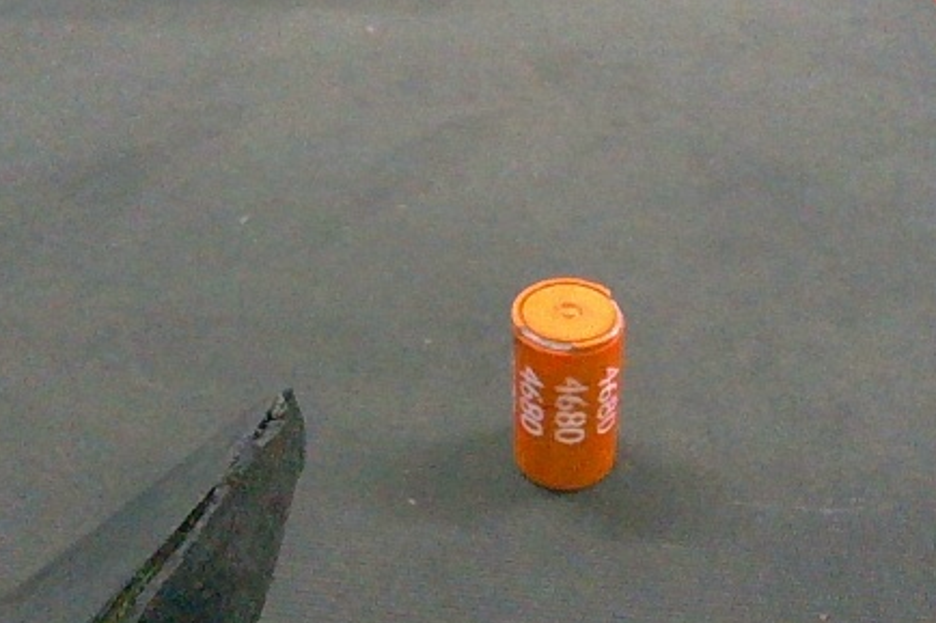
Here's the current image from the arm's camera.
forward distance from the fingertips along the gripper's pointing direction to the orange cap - 18.2 cm
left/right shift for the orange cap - Left by 0.3 cm
